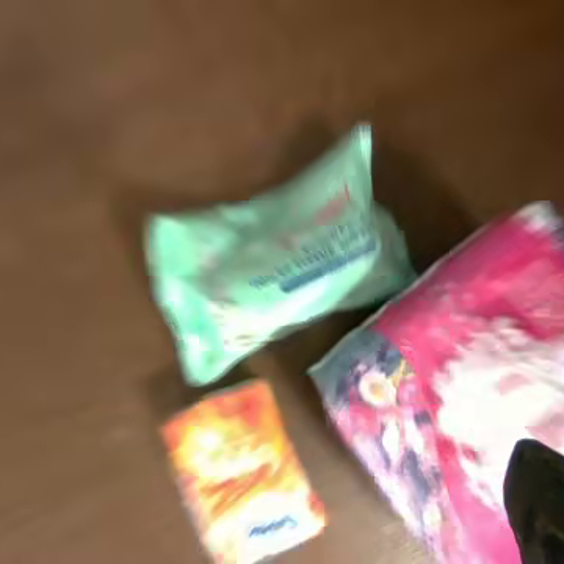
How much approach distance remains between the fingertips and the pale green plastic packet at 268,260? 5.4 in.
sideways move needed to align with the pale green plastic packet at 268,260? About 0.4 in right, I think.
